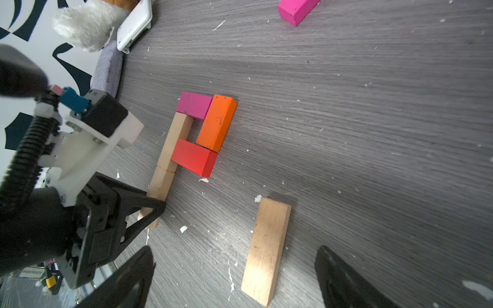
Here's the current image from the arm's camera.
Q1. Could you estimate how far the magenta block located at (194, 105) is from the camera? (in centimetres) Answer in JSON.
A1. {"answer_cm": 22.5}

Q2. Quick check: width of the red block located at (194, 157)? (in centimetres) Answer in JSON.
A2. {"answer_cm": 3.0}

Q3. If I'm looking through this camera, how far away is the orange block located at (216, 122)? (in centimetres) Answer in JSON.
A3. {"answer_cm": 19.8}

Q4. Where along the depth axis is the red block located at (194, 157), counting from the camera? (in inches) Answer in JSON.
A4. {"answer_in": 8.1}

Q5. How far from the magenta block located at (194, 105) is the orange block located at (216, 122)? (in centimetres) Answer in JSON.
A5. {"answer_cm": 4.9}

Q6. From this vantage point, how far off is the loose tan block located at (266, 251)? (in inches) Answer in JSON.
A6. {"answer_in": 5.5}

